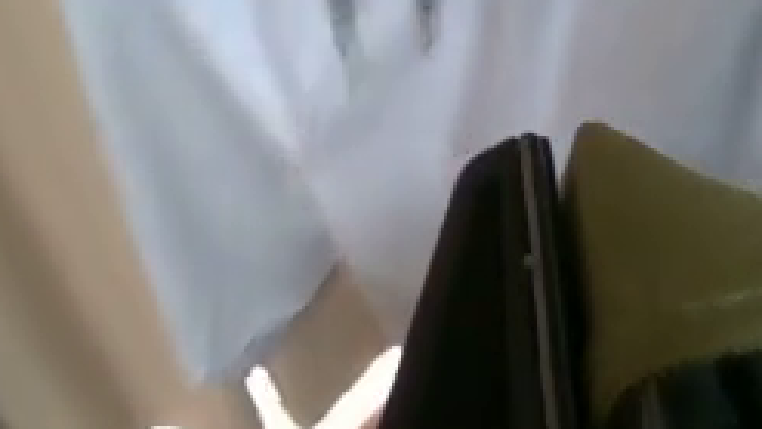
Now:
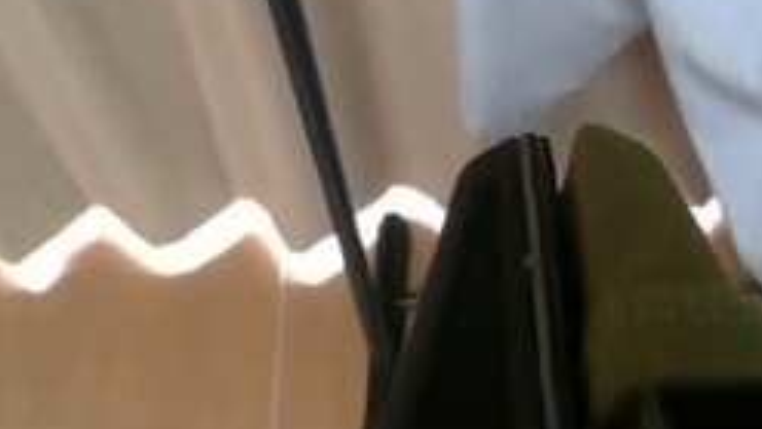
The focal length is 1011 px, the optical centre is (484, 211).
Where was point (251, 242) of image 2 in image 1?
out of view
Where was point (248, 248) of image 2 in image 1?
out of view
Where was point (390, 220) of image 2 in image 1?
out of view
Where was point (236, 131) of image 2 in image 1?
out of view
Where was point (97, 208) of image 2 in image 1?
out of view
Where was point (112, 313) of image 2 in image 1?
out of view
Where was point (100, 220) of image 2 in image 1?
out of view
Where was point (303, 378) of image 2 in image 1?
out of view
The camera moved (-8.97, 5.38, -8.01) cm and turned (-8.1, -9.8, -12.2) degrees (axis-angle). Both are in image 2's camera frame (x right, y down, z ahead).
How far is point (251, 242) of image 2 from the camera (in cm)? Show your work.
Match in image 1: out of view, so can't triangulate
Estimated depth ≈ 123.2 cm
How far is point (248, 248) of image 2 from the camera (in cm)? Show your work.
Match in image 1: out of view, so can't triangulate
Estimated depth ≈ 122.8 cm
